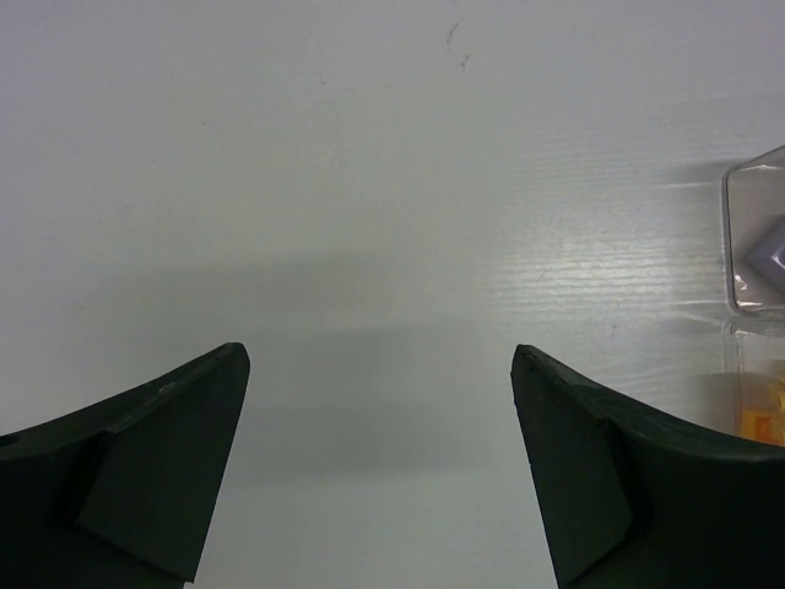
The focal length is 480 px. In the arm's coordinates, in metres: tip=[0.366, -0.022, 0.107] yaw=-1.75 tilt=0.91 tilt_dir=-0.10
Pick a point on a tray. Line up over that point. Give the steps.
Tray: pixel (751, 209)
Spot straight below the gripper: (407, 336)
Error right in the image ≈ 0.175 m
Error up in the image ≈ 0.063 m
Image right, in the arm's axes = (cos(yaw), sin(yaw)) = (cos(-1.75), sin(-1.75)) = (-0.178, -0.984)
Image up, in the arm's axes = (-sin(yaw), cos(yaw)) = (0.984, -0.178)
Move = error right · image right + error up · image up = 0.175 · (-0.178, -0.984) + 0.063 · (0.984, -0.178) = (0.031, -0.183) m
Target = tip + move = (0.366, -0.022) + (0.031, -0.183) = (0.397, -0.205) m
Distance to move = √(0.031² + (-0.183)²) = 0.186 m
Lined up before the move (within 0.02 m)? 0.186 ≥ 0.02, so no
